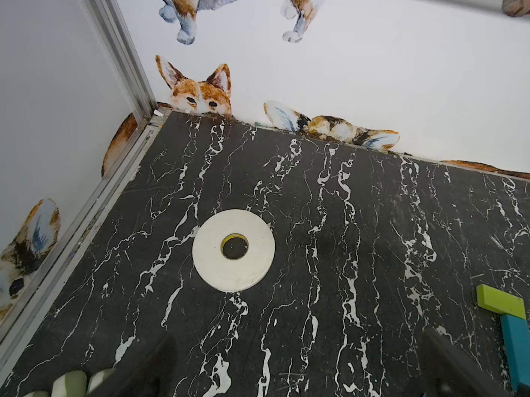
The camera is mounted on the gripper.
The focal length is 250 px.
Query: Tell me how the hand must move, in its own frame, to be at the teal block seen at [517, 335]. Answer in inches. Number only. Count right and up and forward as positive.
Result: (+11.8, -8.7, +6.5)
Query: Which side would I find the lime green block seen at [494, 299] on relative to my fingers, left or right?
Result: right
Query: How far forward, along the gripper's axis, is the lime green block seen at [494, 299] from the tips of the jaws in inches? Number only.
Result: 8.1
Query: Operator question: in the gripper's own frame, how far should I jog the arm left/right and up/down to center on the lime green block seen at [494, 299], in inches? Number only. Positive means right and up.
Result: (+11.4, -7.9)
